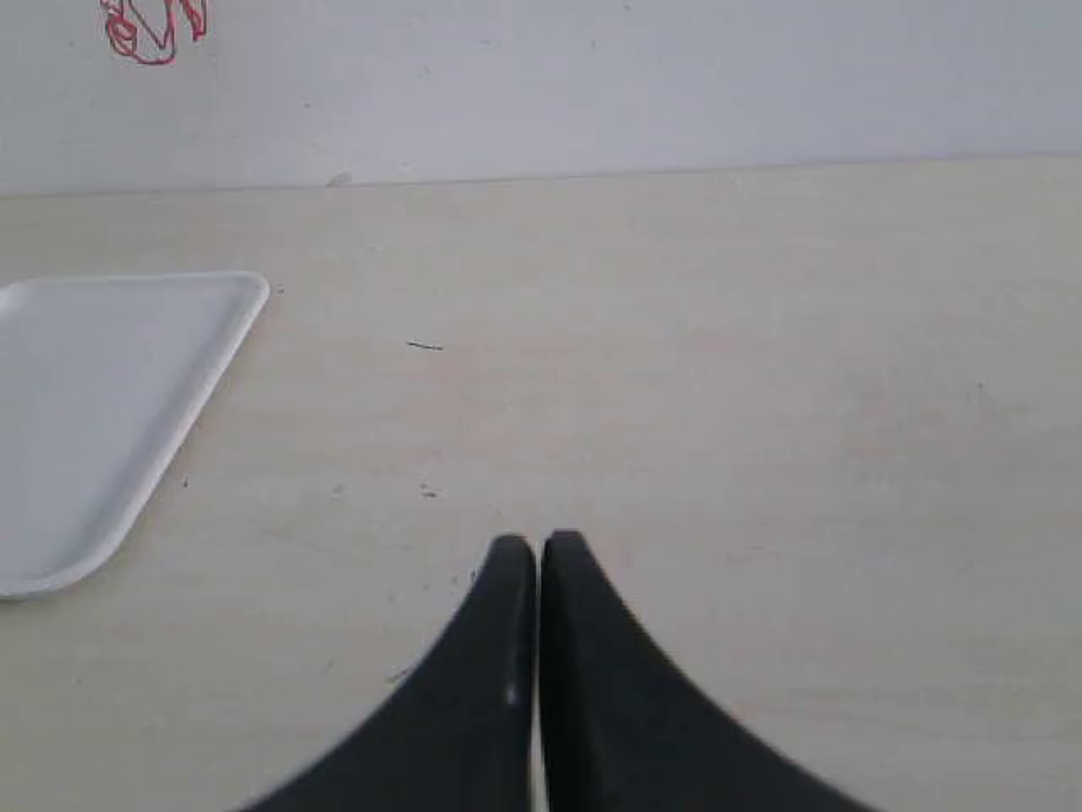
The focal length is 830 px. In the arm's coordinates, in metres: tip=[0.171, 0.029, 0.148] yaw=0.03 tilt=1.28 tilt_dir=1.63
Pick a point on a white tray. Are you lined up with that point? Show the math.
White tray: at (110, 362)
Where the gripper would land if lowered vertically: below the picture
Offset right in the picture ≈ -0.260 m
Offset up in the picture ≈ 0.316 m
Picture right, in the arm's axes = (cos(yaw), sin(yaw)) = (cos(0.03), sin(0.03)) = (1.000, 0.030)
Picture up, in the arm's axes = (-sin(yaw), cos(yaw)) = (-0.030, 1.000)
Move = offset right × picture right + offset up × picture up = -0.260 × (1.000, 0.030) + 0.316 × (-0.030, 1.000) = (-0.269, 0.308) m
Goal = tip + move = (0.171, 0.029) + (-0.269, 0.308) = (-0.098, 0.337) m
Length of the move = √((-0.269)² + 0.308²) = 0.409 m
Lined up (within 0.02 m)? 0.409 ≥ 0.02, so no
